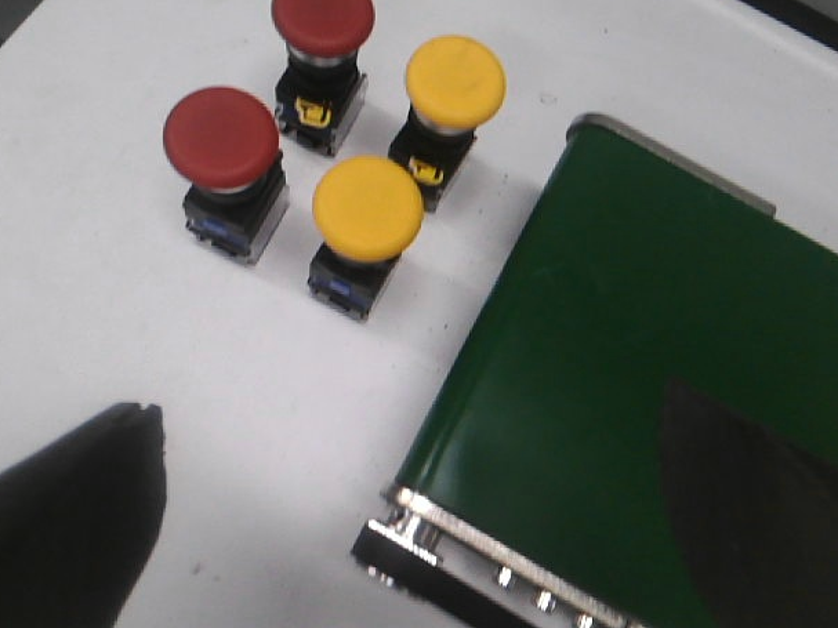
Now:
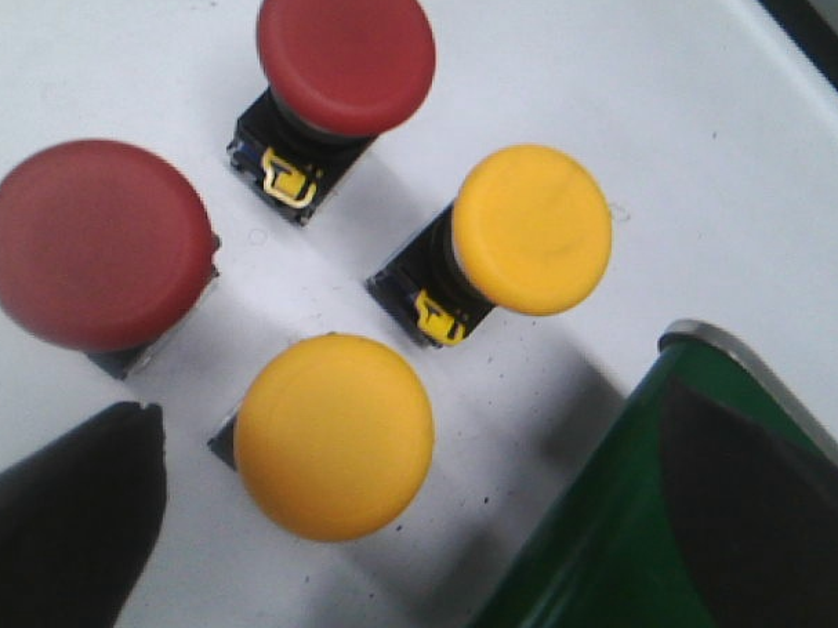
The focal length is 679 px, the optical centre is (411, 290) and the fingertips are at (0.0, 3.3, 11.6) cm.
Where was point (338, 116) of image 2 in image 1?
[326, 46]
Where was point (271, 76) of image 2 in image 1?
[286, 37]
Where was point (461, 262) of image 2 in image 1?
[420, 115]
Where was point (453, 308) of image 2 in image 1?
[433, 161]
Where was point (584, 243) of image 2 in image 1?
[485, 79]
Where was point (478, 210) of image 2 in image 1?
[417, 77]
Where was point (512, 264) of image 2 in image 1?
[445, 100]
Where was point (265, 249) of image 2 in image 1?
[314, 175]
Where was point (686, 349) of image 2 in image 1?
[581, 132]
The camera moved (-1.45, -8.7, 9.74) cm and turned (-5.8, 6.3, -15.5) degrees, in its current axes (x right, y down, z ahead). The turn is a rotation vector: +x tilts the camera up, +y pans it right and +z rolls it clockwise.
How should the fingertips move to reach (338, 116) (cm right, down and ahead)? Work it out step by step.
Match in image 1: (326, 46)
Lens distortion: small
Corrected for the turn = (326, 46) rotated by (5.8, -6.3, 15.5) degrees = (327, -64)
Shift in y = -64 - 116 = -180 px
Pixels from centre = -64 - 290 = -354 px
Depth = (focal length * move down - pixels from centre * move ahead) / shift = (679 * (-8.7) - (-354) * 9.74) / (-180) = (-5907.3 - (-3447.96)) / (-180) = -2459.34 / (-180) = 13.7 cm
Right of the camera = (x - centre x) * depth / focal length = (338 - 411) * 13.7 / 679 = -1.5 cm
Down from the camera = (y - centre y) * depth / focal length = (116 - 290) * 13.7 / 679 = -3.5 cm
Offset = (right, down, depth) - fingertips = (-1.5, -3.5, 13.7) - (0.0, 3.3, 11.6) = (-1.5, -6.8, 2.1) cm
Is that point where the fingertips would close? no
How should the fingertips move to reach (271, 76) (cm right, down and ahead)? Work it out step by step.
Match in image 1: (286, 37)
Lens distortion: small
Corrected for the turn = (286, 37) rotated by (5.8, -6.3, 15.5) degrees = (288, -87)
Shift in y = -87 - 76 = -163 px
Pixels from centre = -87 - 290 = -377 px
Depth = (focal length * move down - pixels from centre * move ahead) / shift = (679 * (-8.7) - (-377) * 9.74) / (-163) = (-5907.3 - (-3671.98)) / (-163) = -2235.32 / (-163) = 13.7 cm
Right of the camera = (x - centre x) * depth / focal length = (271 - 411) * 13.7 / 679 = -2.8 cm
Down from the camera = (y - centre y) * depth / focal length = (76 - 290) * 13.7 / 679 = -4.3 cm
Offset = (right, down, depth) - fingertips = (-2.8, -4.3, 13.7) - (0.0, 3.3, 11.6) = (-2.8, -7.6, 2.1) cm
Is that point where the fingertips would close? no
